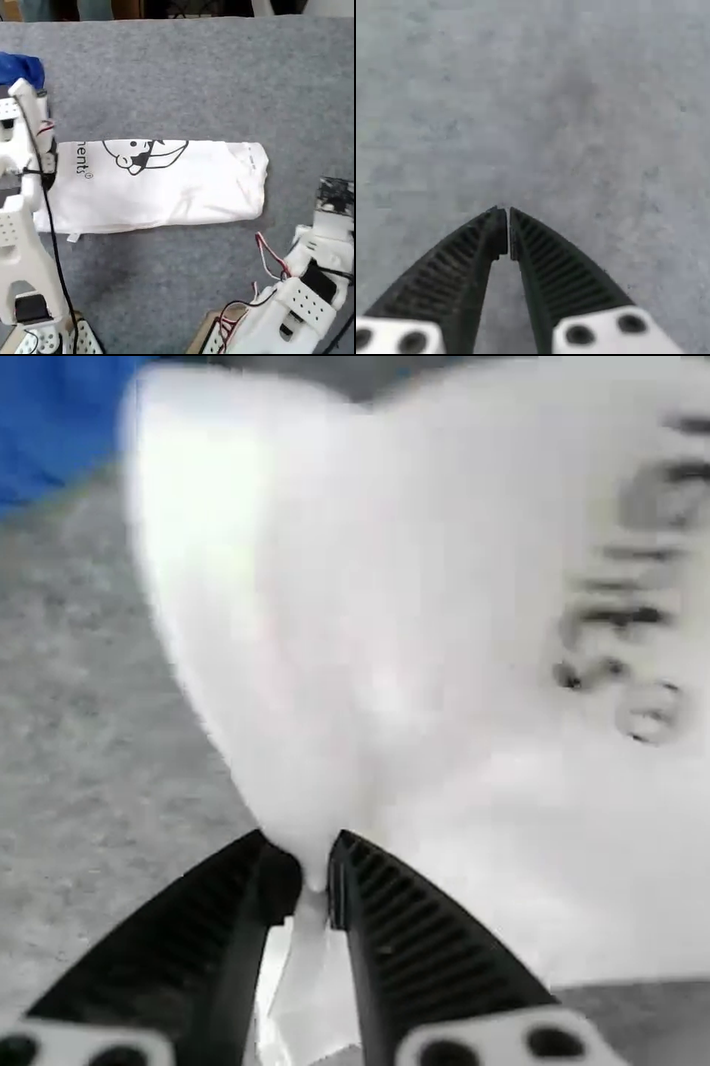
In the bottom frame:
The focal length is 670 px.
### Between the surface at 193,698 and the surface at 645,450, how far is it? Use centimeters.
That's roughly 8 cm.

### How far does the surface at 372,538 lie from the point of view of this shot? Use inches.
Its depth is about 4 in.

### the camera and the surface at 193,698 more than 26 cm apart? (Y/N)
N

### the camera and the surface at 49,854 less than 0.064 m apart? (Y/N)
N

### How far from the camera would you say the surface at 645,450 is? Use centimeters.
Roughly 9 cm from the viewpoint.

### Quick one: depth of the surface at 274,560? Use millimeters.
The camera is 100 mm from the surface at 274,560.

